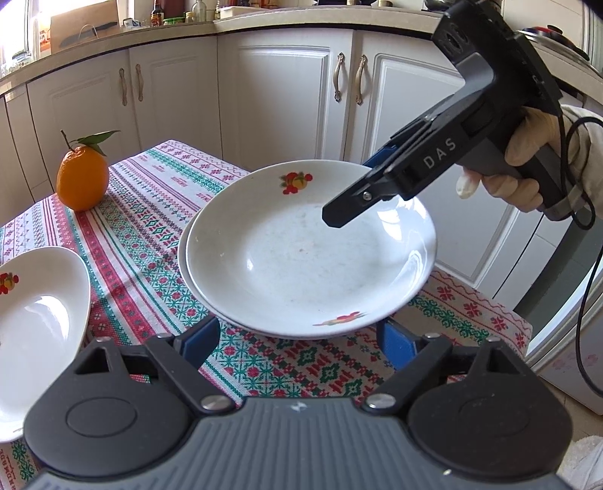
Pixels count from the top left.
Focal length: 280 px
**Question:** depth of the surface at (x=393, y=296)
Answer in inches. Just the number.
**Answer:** 6.0

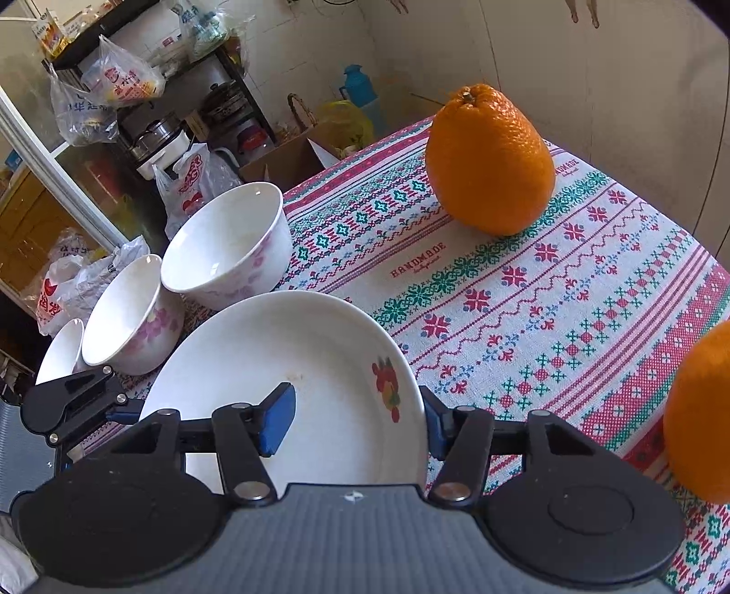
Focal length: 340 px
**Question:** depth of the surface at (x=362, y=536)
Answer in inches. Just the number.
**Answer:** 1.8

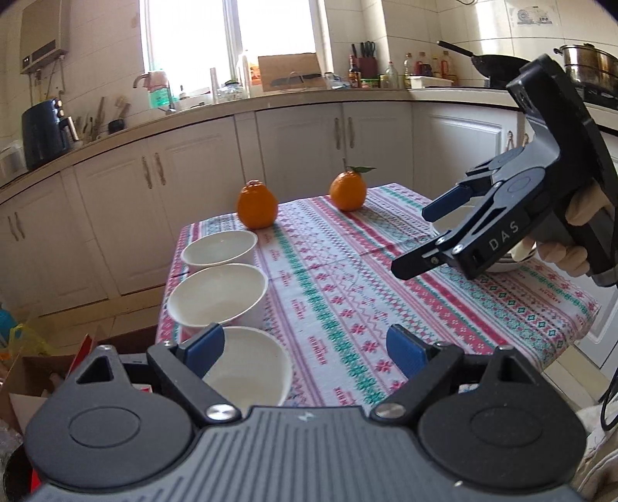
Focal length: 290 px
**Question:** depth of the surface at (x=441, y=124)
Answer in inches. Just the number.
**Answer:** 40.2

